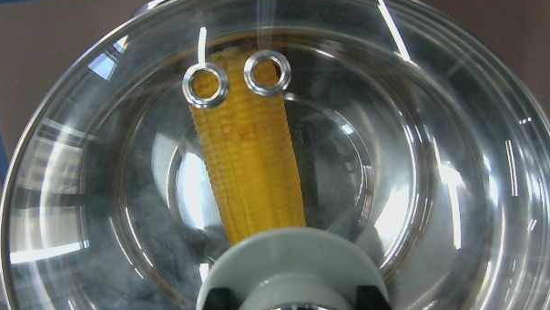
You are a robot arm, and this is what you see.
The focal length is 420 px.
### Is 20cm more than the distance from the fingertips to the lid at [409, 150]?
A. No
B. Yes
B

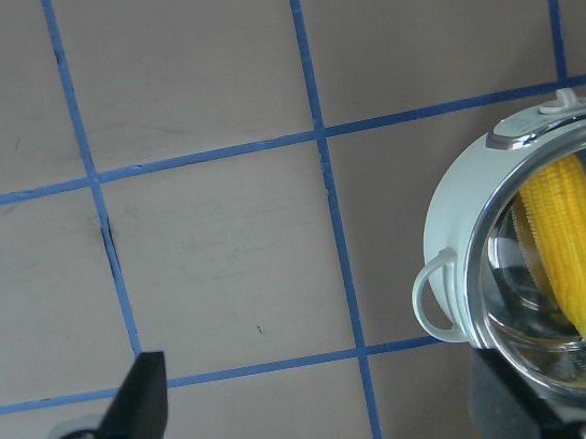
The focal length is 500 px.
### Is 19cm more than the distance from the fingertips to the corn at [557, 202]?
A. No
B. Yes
A

